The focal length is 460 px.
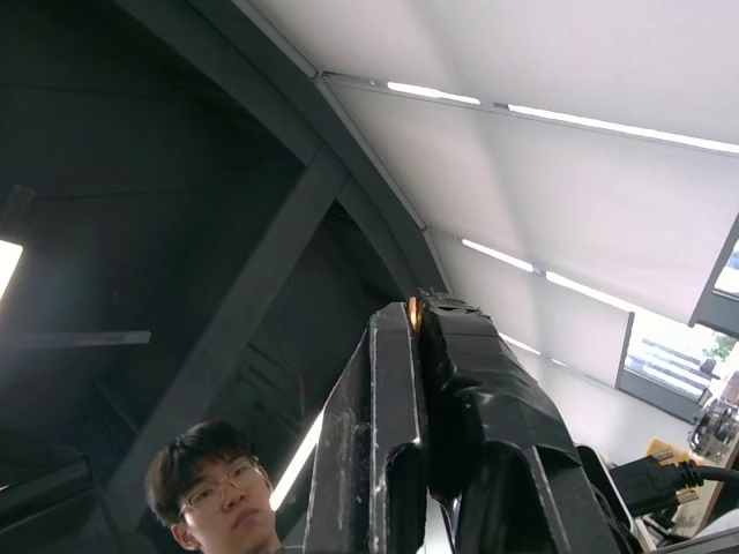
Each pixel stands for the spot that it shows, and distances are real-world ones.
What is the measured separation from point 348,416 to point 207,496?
0.85 meters

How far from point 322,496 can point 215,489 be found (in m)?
0.84

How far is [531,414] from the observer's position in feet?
0.21

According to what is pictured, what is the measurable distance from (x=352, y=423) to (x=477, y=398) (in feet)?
0.06

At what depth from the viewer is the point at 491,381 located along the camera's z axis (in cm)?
6.8

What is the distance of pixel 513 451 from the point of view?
0.194 ft

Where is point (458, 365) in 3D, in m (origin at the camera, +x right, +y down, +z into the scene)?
(0.015, 0.013, 0.071)

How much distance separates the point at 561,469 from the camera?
61 mm

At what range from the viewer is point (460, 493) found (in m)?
0.06

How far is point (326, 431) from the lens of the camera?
0.218ft

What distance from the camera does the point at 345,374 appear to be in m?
0.08

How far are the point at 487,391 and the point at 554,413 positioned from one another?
0.01m

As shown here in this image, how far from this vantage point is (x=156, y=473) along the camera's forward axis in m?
0.82

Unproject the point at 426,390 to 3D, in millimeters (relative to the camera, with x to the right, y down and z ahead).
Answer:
(11, 19, 76)

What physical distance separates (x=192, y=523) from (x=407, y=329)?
872 mm

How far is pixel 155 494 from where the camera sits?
0.81m

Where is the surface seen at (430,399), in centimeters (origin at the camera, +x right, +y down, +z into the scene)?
(1.1, 2.0, 7.4)
